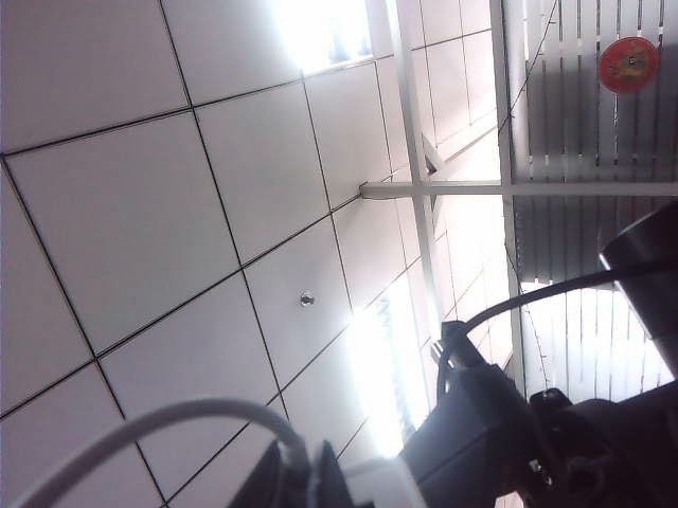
is pixel (104, 115) nearer to camera compared to pixel (224, 240)
Write 1 for yes and 0 for no.
1
depth check: pixel (139, 171) beyond pixel (268, 228)? Write 1 for yes and 0 for no.
0
Pixel (445, 141) is how far from pixel (139, 171)? Answer in a sentence.
Measured in 3D, the distance from pixel (139, 171) to pixel (445, 141) is 1.89 m.
Is pixel (445, 141) nearer the camera than pixel (262, 206), or is it the reverse? Answer in a sentence.
Of pixel (445, 141) and pixel (262, 206), the camera is closer to pixel (262, 206).
Pixel (94, 321) is how far from the camera? Answer in a sentence.
Pixel (94, 321) sits 1.31 m from the camera.
Estimate, in the real 3D scene, the distance from pixel (268, 228) to pixel (94, 321). Answer in a sentence.
In the real scene, pixel (268, 228) and pixel (94, 321) are separated by 0.68 m, point to point.
